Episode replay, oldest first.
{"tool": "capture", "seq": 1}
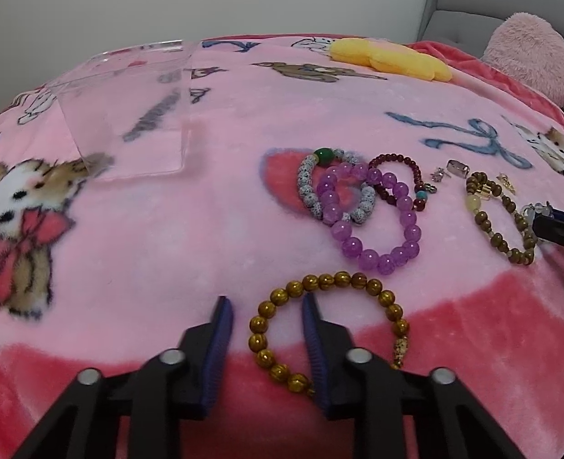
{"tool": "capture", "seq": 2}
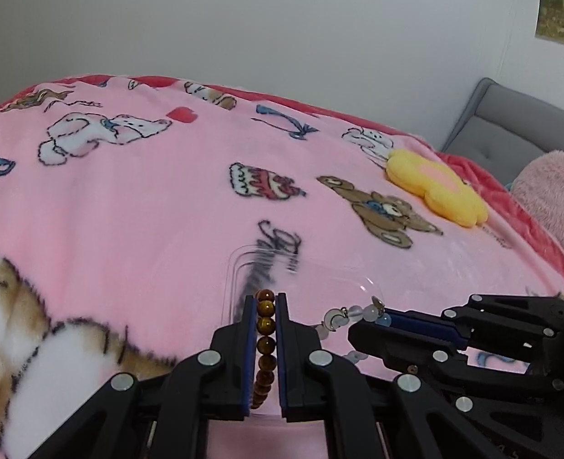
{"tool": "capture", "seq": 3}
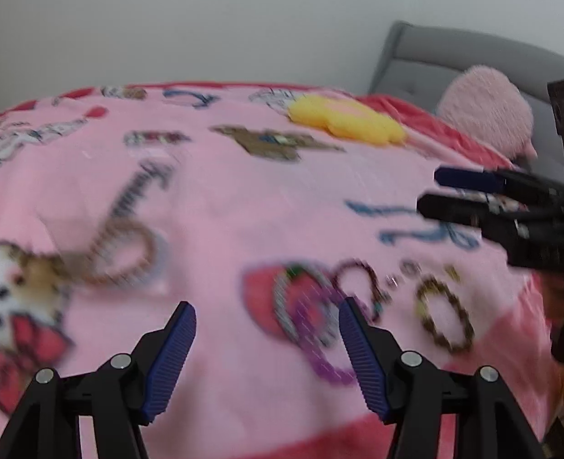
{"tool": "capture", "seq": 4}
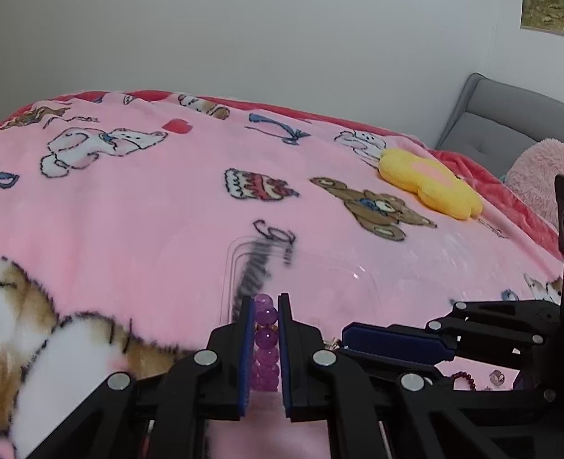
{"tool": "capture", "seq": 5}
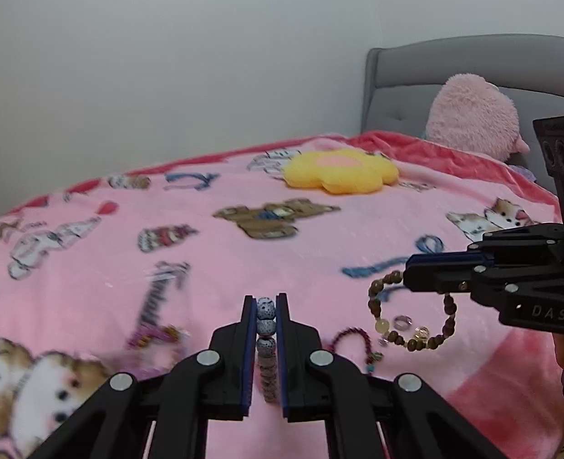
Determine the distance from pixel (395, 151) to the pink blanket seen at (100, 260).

0.940 m

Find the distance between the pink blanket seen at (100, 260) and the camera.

0.402 m

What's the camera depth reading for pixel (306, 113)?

1.425 m

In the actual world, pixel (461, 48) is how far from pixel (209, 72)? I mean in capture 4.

1.368 m

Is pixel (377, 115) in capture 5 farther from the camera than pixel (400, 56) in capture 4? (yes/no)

Yes

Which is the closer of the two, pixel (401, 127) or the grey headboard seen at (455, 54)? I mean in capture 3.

Pixel (401, 127)

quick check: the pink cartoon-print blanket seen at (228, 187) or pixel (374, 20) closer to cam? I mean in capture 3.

The pink cartoon-print blanket seen at (228, 187)

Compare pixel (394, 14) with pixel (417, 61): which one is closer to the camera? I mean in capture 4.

Pixel (394, 14)

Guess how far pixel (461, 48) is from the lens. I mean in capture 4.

1.084 m

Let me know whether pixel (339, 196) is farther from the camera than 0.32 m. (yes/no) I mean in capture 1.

No

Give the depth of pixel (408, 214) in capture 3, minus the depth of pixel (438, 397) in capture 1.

0.291 m

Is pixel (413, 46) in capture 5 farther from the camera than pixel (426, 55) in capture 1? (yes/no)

Yes

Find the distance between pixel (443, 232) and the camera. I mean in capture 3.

0.325 m

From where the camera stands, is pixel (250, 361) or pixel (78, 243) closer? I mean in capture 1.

Pixel (250, 361)

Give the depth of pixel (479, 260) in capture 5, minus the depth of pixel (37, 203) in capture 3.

-0.081 m

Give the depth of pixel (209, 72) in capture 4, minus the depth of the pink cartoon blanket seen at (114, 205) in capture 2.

0.810 m

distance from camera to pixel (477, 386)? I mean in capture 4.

0.195 m

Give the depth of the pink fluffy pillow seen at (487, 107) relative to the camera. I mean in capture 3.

0.704 m

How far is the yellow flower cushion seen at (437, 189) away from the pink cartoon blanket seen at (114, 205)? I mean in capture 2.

0.614 m

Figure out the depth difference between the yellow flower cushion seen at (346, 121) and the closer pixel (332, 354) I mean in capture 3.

0.437 m

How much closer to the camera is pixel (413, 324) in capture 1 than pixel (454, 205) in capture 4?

0.439 m

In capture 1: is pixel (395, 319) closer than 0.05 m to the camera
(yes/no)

No

